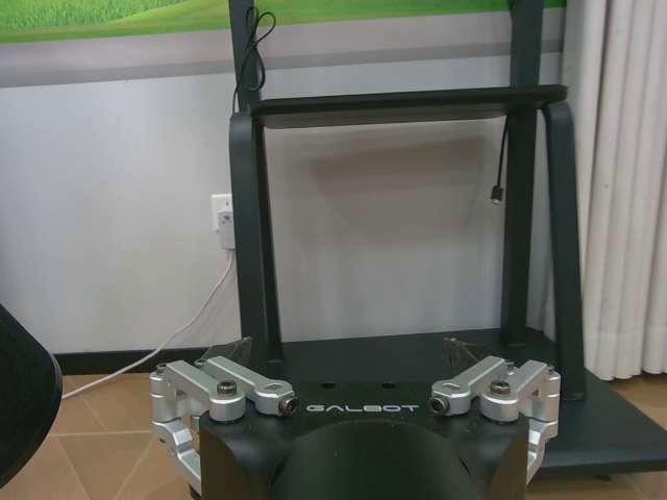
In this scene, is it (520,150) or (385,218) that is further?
(385,218)

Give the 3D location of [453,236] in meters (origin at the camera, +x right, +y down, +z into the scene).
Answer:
(0.290, -0.035, 0.940)

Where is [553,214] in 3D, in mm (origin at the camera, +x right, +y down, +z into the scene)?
(369, -62, 662)

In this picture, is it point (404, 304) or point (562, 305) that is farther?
point (404, 304)

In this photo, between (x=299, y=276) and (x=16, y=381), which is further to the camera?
(x=299, y=276)

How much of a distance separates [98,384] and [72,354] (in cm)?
11.9

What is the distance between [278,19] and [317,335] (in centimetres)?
70.7

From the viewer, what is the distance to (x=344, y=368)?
2.705 feet

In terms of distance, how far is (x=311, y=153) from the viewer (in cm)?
89.9

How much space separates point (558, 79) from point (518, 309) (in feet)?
1.608

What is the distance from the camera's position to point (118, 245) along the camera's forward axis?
953mm

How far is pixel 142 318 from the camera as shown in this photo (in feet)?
3.263

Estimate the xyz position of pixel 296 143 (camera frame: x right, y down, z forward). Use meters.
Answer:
(-0.069, -0.239, 0.894)

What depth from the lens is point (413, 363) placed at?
0.828 metres

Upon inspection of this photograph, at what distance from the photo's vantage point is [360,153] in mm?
898

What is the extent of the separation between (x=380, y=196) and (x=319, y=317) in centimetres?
32.2

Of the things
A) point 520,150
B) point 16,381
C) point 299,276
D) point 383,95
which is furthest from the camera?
point 299,276

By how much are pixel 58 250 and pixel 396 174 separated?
808mm

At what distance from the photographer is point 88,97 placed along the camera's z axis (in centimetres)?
87.7

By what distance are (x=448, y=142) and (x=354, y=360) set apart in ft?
1.688

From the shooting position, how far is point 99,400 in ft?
2.968

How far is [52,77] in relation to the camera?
2.846ft

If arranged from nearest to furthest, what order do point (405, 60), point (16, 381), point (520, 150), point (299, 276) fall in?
point (16, 381), point (520, 150), point (405, 60), point (299, 276)
